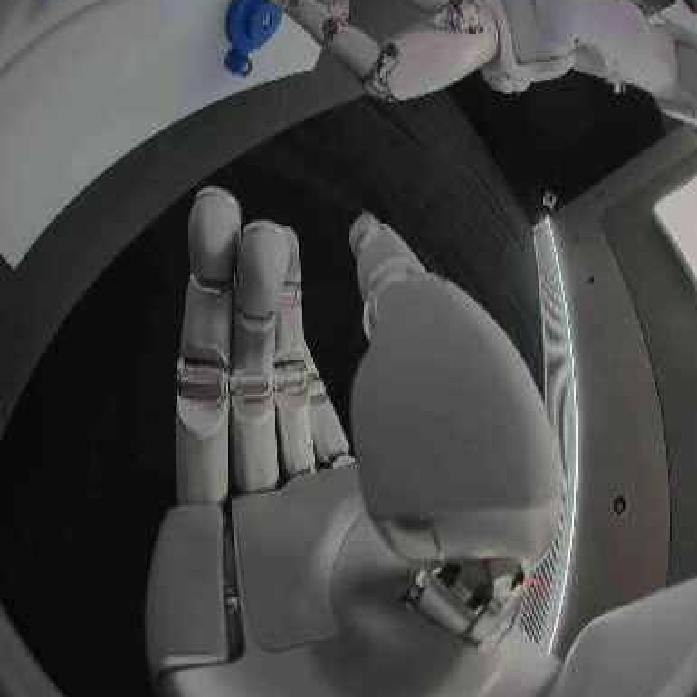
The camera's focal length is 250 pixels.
Q1. what is distance of the surface at (448, 111) to the camera
Tell me briefly.
A1. Looks like 1.58 meters.

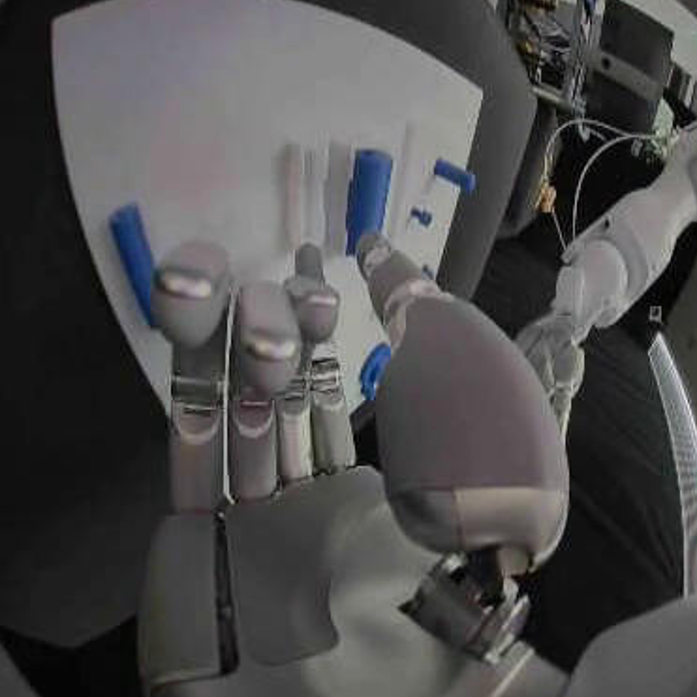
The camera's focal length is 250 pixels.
Q2. what is distance of the surface at (401, 183) to the camera
Tell me briefly.
A2. Looks like 0.20 meters.

